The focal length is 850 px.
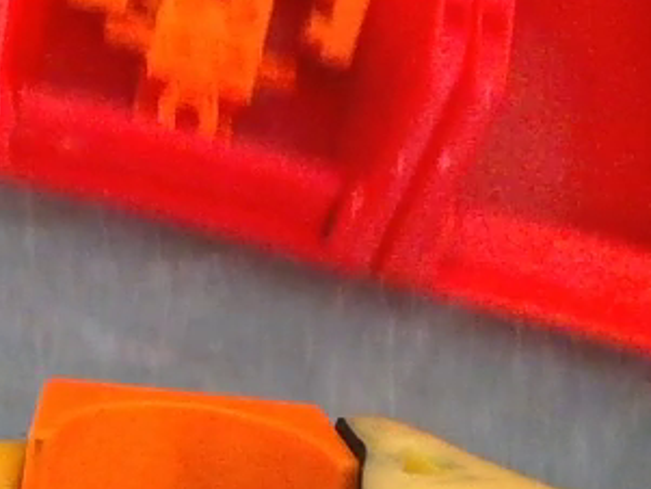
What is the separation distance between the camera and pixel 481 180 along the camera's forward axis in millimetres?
295

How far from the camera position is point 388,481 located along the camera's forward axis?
0.081 metres

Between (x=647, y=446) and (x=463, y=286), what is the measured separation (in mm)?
90

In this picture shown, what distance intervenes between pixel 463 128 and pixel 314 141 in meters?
0.070

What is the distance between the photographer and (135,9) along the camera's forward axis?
247 mm

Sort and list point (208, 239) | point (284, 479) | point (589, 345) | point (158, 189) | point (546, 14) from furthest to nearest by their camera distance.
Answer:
1. point (546, 14)
2. point (589, 345)
3. point (208, 239)
4. point (158, 189)
5. point (284, 479)

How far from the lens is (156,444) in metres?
0.083

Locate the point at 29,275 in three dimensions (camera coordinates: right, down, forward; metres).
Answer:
(-0.088, 0.010, 0.244)

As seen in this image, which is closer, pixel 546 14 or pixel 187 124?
pixel 187 124

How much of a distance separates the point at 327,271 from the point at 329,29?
75 mm

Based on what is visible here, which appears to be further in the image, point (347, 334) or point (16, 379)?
point (347, 334)

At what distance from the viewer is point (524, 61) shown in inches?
12.31

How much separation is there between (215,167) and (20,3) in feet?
0.218

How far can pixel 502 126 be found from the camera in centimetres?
30.3

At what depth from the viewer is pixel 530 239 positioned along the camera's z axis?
0.800 ft

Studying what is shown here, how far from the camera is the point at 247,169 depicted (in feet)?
0.739

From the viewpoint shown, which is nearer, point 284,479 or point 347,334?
point 284,479

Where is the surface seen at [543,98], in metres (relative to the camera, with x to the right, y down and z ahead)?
(0.076, -0.052, 0.311)

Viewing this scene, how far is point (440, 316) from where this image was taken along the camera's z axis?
0.281 meters

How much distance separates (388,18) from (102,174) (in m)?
0.096

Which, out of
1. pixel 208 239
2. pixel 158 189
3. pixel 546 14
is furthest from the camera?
pixel 546 14

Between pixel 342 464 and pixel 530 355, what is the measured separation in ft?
0.702

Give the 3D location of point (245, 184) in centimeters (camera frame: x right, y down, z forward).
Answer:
(-2.2, -1.6, 22.8)
